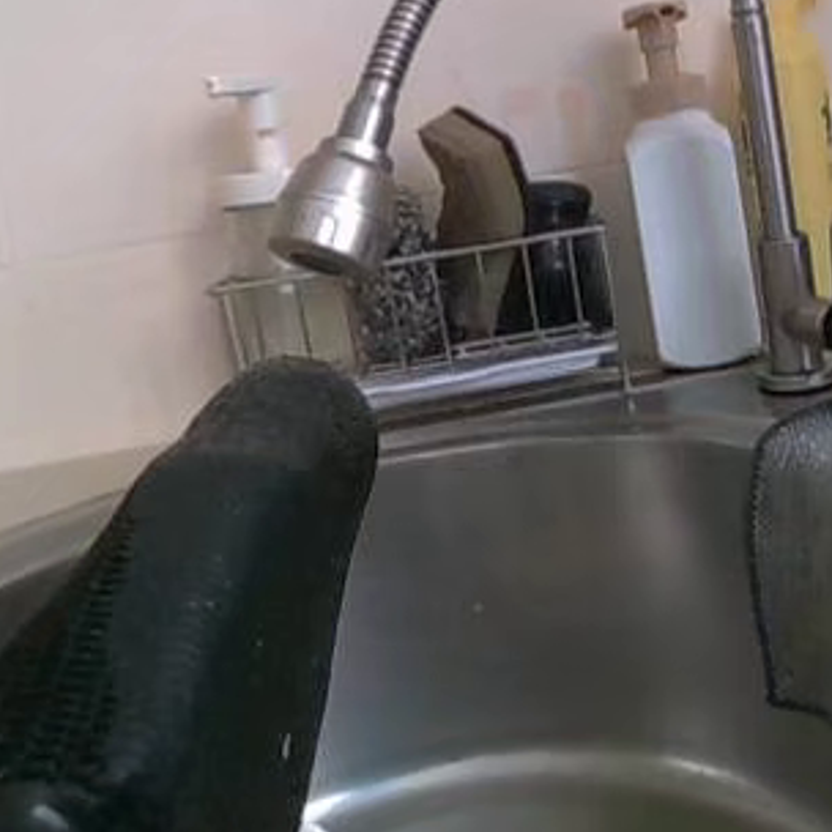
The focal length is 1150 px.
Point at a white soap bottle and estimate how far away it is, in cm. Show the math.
Location: (680, 157)
Opposite edges: (656, 4), (714, 366)
Span in the image = sqrt((714 - 656)**2 + (366 - 4)**2) = 367 px
True span ~ 18.5 cm
Depth = focal length * true span / span in the image = 1150 * 18.5 / 367 = 58.0 cm
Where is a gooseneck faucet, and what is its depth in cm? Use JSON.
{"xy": [335, 212], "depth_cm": 37.2}
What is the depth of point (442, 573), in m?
0.519
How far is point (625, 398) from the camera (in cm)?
55.9
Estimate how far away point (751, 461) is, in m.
0.475
